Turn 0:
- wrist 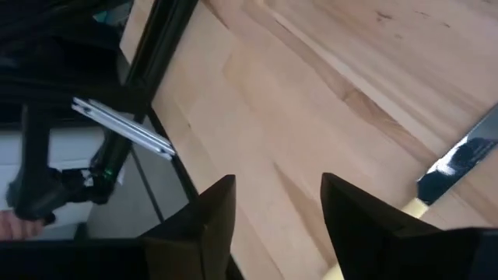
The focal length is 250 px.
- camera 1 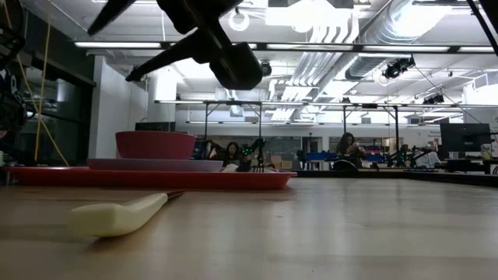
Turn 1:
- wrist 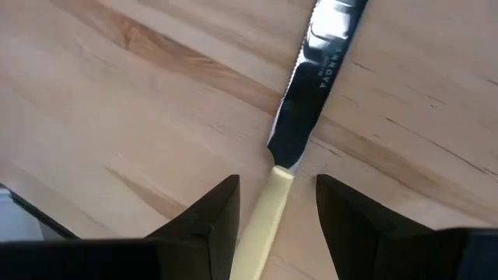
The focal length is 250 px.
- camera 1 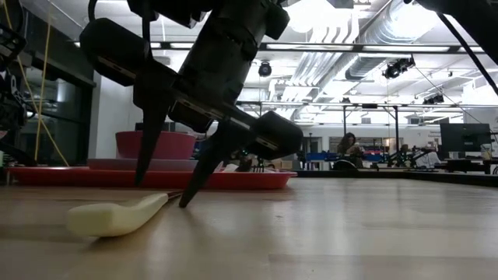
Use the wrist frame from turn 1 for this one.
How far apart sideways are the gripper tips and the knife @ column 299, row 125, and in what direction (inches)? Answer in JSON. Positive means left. {"left_in": -0.2}
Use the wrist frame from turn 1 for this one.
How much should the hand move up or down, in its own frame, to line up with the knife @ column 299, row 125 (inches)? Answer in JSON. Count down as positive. {"down_in": -1.2}
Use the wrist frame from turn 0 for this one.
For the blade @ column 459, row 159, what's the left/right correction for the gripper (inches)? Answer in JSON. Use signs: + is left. {"left_in": -4.7}
